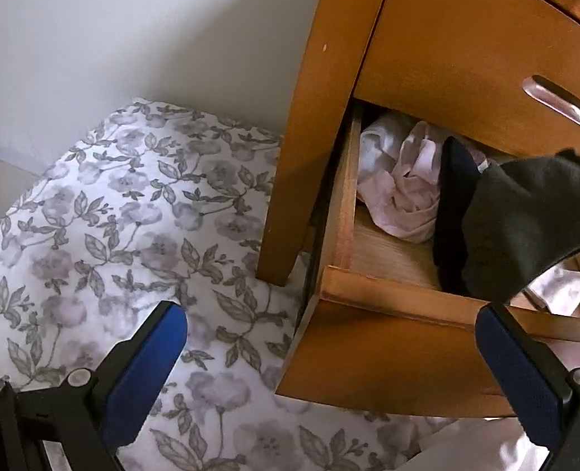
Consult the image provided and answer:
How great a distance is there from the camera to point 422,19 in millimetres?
213

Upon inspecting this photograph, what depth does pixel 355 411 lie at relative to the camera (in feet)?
1.177

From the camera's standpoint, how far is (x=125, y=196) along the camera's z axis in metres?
0.512

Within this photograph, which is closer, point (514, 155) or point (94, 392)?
point (94, 392)

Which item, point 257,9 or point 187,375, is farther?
point 257,9

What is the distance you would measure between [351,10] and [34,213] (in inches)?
21.00

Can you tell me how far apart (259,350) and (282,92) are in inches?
20.26

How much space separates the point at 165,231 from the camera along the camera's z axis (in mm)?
485

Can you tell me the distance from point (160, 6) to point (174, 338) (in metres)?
0.742

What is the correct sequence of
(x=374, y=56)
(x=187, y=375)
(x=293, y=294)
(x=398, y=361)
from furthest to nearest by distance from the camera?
(x=293, y=294)
(x=187, y=375)
(x=374, y=56)
(x=398, y=361)

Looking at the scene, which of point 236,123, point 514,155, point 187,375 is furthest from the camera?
point 236,123

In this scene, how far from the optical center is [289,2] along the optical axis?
0.539 meters

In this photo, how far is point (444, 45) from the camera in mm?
223

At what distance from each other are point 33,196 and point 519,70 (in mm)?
685

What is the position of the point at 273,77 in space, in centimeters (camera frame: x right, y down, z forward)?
(-4.0, -32.2, 65.3)

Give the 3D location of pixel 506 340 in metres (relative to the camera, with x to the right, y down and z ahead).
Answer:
(0.063, 0.033, 0.084)

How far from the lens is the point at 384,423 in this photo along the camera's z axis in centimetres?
35.2

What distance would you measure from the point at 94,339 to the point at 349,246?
0.333 m

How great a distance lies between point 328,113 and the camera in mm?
283

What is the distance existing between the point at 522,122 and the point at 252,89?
563 millimetres

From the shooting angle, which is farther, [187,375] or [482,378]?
[187,375]

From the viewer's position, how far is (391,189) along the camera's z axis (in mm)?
300

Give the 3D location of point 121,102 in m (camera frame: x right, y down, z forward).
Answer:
(-0.448, -0.329, 0.767)
